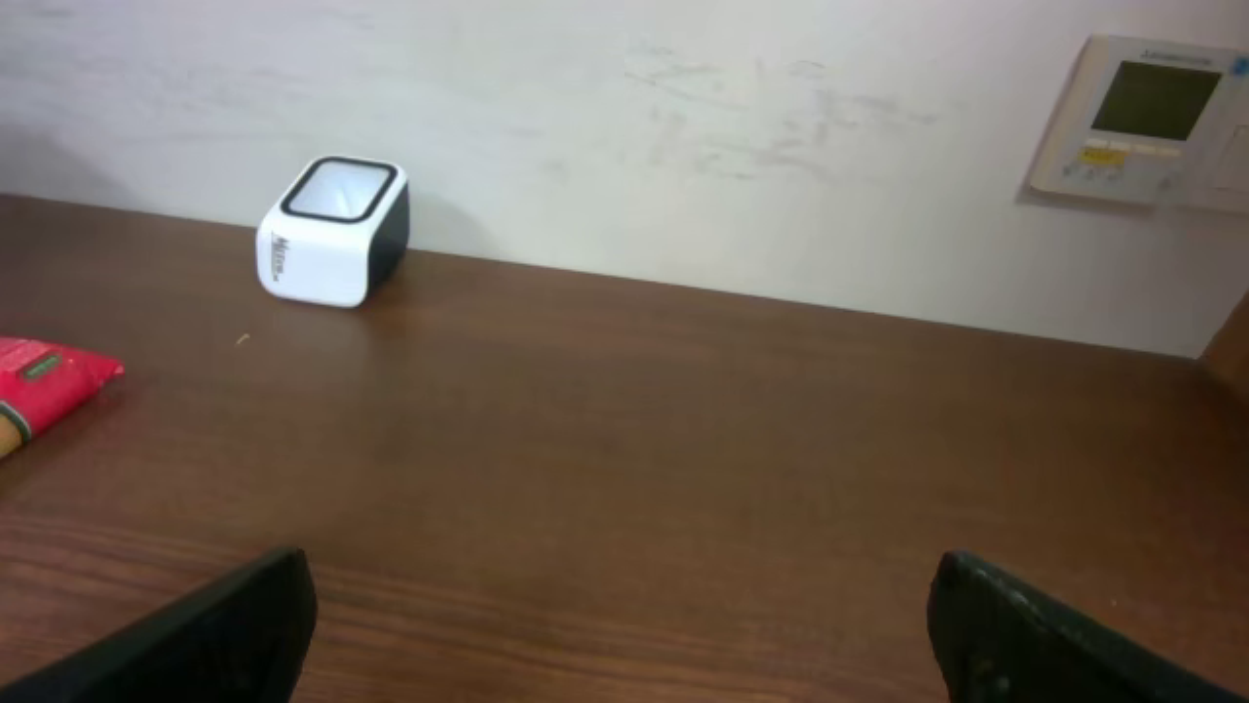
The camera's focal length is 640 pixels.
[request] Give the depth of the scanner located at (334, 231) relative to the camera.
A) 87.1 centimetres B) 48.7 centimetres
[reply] B
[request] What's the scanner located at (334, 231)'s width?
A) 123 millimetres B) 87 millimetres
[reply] A
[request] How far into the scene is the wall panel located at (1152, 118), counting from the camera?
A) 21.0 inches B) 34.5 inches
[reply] A
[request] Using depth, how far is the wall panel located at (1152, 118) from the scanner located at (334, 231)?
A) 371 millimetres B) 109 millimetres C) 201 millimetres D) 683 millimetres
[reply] D
